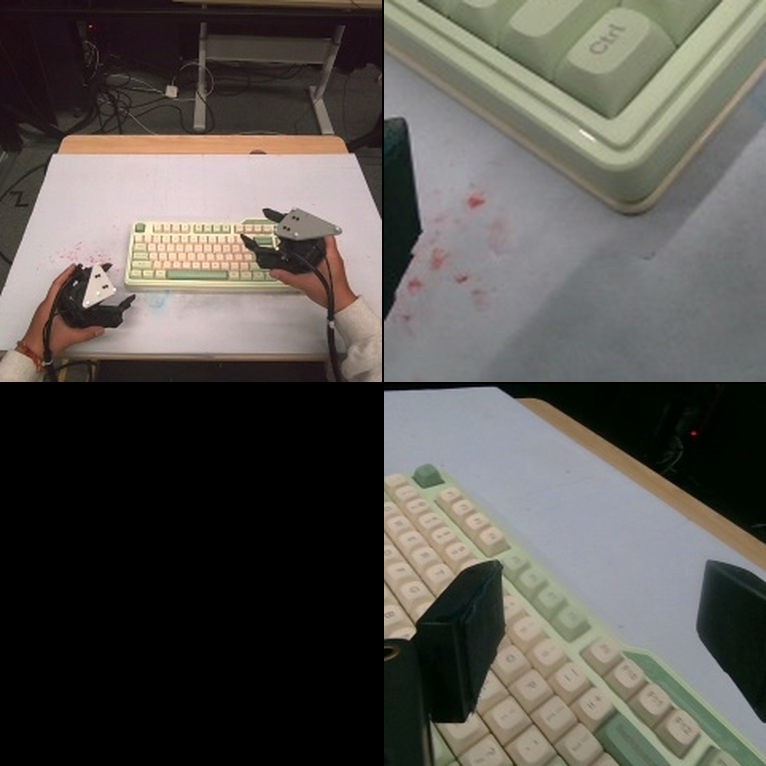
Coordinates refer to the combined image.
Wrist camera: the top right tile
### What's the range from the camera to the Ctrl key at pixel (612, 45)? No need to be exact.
Roughly 11 centimetres from the viewpoint.

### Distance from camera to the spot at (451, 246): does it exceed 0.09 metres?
Yes.

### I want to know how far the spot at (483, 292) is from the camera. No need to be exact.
Roughly 13 centimetres from the viewpoint.

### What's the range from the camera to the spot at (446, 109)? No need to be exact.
I'd say 16 centimetres.

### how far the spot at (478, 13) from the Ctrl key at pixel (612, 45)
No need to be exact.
4 centimetres

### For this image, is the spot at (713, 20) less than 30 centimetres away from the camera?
Yes.

